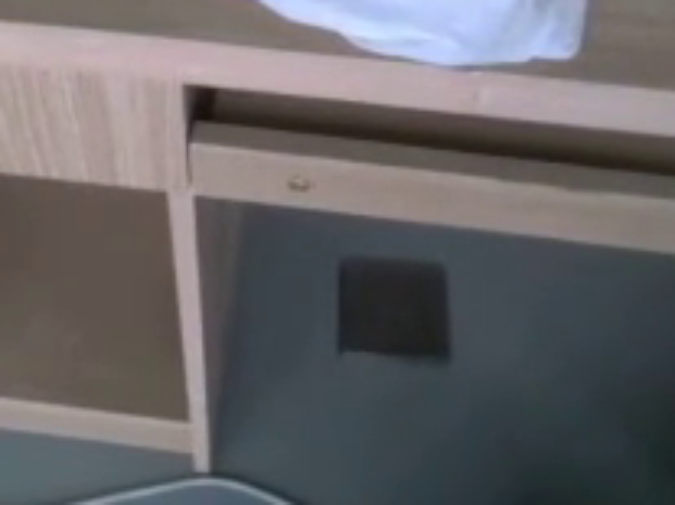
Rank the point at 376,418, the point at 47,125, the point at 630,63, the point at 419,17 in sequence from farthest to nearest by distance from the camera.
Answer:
the point at 376,418 → the point at 47,125 → the point at 630,63 → the point at 419,17

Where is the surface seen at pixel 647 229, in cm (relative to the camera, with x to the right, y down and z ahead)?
(14.9, -1.2, 55.3)

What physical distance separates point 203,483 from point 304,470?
9.8cm

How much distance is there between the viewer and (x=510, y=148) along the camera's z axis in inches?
20.85

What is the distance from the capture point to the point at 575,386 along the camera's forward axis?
3.756ft

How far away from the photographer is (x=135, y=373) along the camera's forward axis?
3.204 feet

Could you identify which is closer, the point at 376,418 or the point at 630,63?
the point at 630,63

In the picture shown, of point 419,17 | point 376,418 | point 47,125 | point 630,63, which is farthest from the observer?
point 376,418

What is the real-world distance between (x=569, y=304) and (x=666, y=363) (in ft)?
0.360

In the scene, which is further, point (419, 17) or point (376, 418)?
point (376, 418)

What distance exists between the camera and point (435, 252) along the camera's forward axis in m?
1.202

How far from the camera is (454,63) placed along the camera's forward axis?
405 millimetres

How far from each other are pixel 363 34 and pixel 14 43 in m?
0.142

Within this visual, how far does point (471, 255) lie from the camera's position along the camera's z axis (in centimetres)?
121.3

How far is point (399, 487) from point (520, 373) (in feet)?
0.576

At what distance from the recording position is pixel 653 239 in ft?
1.837

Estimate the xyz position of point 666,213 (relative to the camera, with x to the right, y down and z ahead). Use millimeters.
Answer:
(153, -19, 534)

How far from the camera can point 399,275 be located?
3.877 ft

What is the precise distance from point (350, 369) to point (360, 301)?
0.254 feet

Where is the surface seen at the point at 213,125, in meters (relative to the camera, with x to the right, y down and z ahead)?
(-0.061, -0.061, 0.519)

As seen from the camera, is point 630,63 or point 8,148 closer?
point 630,63

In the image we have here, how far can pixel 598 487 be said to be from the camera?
3.597ft

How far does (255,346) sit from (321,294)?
0.091m
